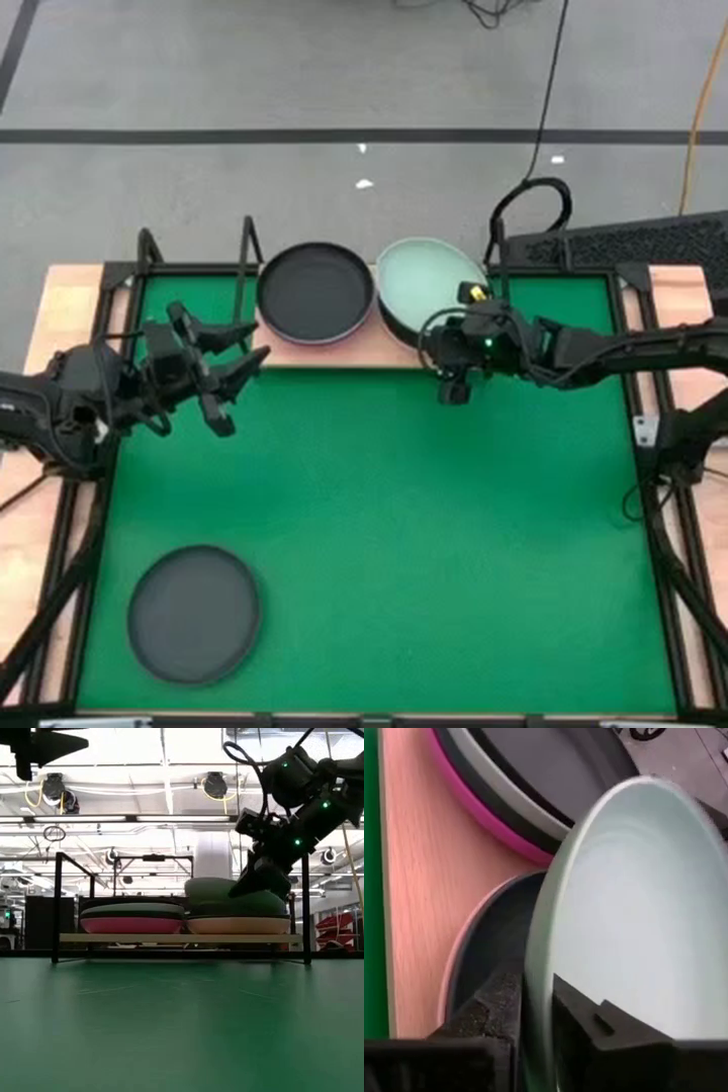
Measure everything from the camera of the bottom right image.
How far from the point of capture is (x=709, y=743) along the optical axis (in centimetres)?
451.6

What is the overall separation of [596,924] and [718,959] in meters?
0.103

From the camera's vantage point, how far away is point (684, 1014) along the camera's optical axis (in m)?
0.198

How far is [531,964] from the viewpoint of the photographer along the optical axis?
92 mm

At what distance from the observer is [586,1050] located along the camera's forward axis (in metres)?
0.063

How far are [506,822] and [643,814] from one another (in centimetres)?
7.1

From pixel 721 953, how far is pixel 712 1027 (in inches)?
1.76

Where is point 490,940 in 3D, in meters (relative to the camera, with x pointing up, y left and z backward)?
(-0.016, 0.030, -0.173)

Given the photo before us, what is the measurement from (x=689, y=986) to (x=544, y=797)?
0.443ft

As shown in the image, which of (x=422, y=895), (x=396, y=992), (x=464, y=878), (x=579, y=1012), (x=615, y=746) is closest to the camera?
(x=579, y=1012)

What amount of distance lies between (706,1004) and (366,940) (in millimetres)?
200

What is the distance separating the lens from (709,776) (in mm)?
4121

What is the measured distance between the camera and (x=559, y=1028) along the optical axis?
3.17 inches

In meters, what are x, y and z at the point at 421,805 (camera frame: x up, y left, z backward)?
(0.064, 0.076, -0.194)

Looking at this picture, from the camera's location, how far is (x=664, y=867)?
0.192 m

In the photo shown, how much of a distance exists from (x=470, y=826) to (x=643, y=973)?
0.136m

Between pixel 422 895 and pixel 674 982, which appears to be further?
pixel 674 982

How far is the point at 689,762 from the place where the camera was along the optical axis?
3905 mm

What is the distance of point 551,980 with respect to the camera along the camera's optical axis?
8.7cm

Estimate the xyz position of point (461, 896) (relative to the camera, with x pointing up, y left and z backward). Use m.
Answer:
(0.008, 0.048, -0.184)

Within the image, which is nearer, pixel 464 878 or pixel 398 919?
pixel 398 919

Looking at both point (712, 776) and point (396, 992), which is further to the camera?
point (712, 776)

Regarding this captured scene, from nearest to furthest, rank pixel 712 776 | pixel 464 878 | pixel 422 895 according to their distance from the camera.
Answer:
pixel 422 895
pixel 464 878
pixel 712 776
